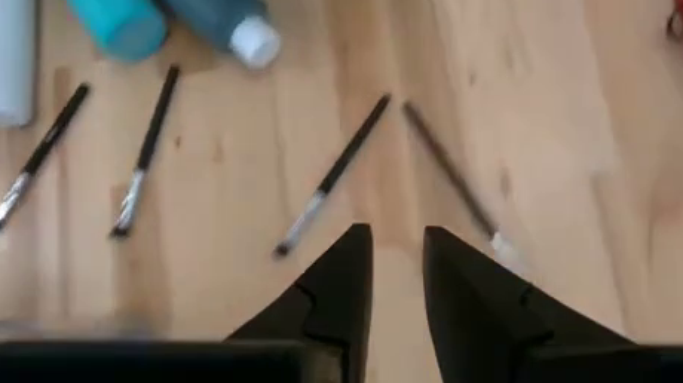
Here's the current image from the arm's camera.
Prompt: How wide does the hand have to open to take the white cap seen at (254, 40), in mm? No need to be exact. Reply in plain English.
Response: For the white cap seen at (254, 40), the width is 31 mm.

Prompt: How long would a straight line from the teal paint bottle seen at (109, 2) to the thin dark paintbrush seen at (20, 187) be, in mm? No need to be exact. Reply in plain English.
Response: A straight line from the teal paint bottle seen at (109, 2) to the thin dark paintbrush seen at (20, 187) would be 159 mm long.

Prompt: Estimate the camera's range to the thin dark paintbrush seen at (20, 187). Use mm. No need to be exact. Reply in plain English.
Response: Along the camera's viewing axis, the thin dark paintbrush seen at (20, 187) is 363 mm out.

